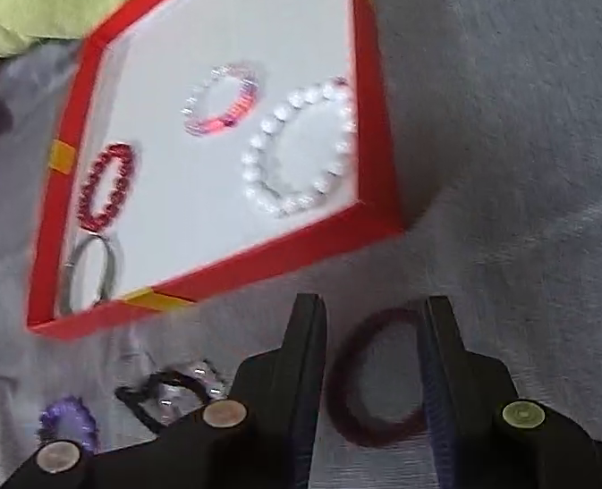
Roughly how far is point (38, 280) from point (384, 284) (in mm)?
260

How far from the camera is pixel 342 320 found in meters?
0.213

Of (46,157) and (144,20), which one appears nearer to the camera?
(144,20)

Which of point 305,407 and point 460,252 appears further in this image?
point 460,252

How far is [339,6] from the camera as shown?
27.4 cm

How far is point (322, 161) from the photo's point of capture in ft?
0.791

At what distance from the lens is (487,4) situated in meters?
0.220

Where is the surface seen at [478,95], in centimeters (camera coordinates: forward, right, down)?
(20.8, 7.1, -6.0)

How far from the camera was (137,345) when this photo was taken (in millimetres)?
291

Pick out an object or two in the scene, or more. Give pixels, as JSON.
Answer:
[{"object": "dark red ring", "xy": [377, 382]}]

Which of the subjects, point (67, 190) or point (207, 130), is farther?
point (67, 190)

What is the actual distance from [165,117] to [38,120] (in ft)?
1.013

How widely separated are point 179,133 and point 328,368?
0.611 ft

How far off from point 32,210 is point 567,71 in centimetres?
43.5

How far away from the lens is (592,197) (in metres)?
0.166

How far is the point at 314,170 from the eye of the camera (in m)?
0.243

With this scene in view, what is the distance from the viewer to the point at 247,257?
0.732 ft

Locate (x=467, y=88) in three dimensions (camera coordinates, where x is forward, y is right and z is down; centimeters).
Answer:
(21.2, 6.8, -6.3)
